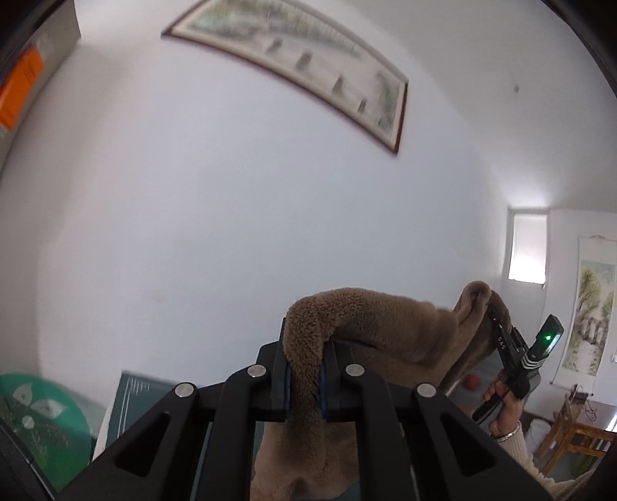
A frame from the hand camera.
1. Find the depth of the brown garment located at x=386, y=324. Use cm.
I'd estimate 10.8 cm.
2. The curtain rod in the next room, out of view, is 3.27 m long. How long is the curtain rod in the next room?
3.27 m
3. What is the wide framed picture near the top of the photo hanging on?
The white wall
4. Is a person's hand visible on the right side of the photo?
Yes, it is.
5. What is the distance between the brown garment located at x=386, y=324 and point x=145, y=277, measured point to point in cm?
It's about 71.4 cm.
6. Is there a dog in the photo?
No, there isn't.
